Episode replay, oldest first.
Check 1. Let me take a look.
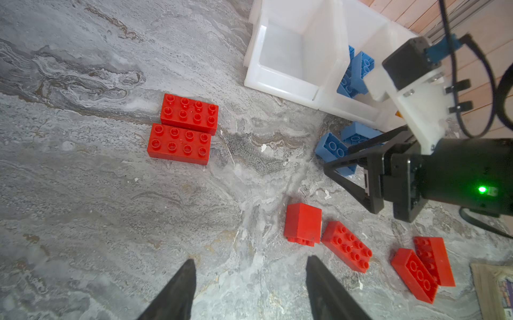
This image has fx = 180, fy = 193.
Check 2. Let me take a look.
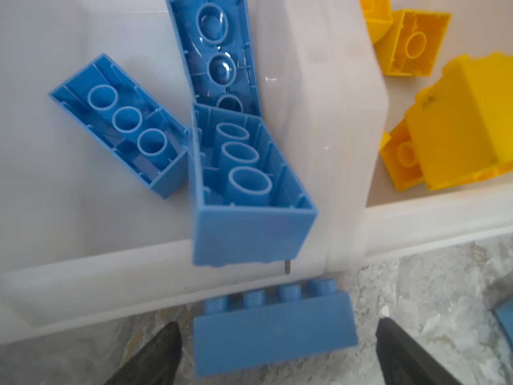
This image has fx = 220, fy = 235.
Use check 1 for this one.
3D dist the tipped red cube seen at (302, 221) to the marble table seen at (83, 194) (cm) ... 23.1
